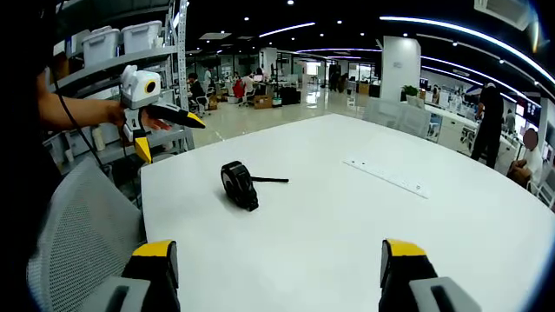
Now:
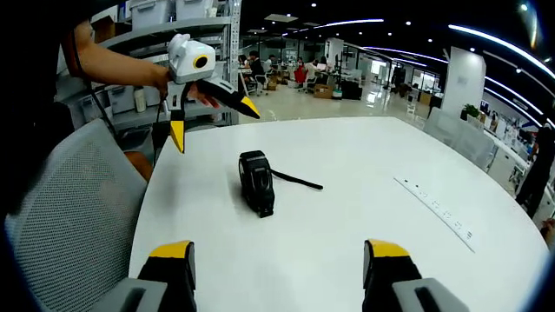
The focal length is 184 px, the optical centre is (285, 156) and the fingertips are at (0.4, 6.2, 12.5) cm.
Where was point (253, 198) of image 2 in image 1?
[241, 197]
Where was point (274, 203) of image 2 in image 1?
[257, 198]
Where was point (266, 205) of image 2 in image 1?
[251, 201]
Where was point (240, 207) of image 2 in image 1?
[230, 208]
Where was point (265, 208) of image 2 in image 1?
[251, 203]
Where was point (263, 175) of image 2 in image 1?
[246, 178]
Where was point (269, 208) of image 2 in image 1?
[254, 202]
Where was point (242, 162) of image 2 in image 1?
[226, 171]
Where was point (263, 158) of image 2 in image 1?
[241, 165]
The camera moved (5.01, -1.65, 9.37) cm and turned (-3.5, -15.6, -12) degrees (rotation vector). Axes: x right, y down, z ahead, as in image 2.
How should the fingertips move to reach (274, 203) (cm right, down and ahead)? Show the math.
Same point in image 1: (257, 198)
Lens distortion: small
Without the rotation = (257, 198) rotated by (3.5, 15.6, 12) degrees = (300, 185)
Shift in x = 300 - 274 = 26 px
Pixels from centre = 300 - 285 = 15 px
Depth = (focal length × move right - pixels from centre × move ahead) / shift = (184 × 5.01 - 15 × 9.37) / 26 = (921.84 - 140.55) / 26 = 781.29 / 26 = 30.0 cm
Right of the camera ≈ -1.9 cm
Down from the camera ≈ 7.9 cm
From the fingertips = (right, down, depth) - fingertips = (-1.9, 7.9, 30.0) - (0.4, 6.2, 12.5) = (-2.3, 1.7, 17.5) cm
Between the fingers? no
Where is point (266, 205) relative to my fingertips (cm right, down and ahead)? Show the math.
Same point in image 1: (251, 201)
Lens distortion: small
Without the rotation = (251, 201) rotated by (3.5, 15.6, 12) degrees = (294, 186)
Shift in x = 294 - 266 = 28 px
Pixels from centre = 294 - 285 = 9 px
Depth = (focal length × move right - pixels from centre × move ahead) / shift = (184 × 5.01 - 9 × 9.37) / 28 = (921.84 - 84.33) / 28 = 837.51 / 28 = 29.9 cm
Right of the camera ≈ -3.2 cm
Down from the camera ≈ 8.2 cm
From the fingertips = (right, down, depth) - fingertips = (-3.2, 8.2, 29.9) - (0.4, 6.2, 12.5) = (-3.6, 2.0, 17.4) cm
Between the fingers? no
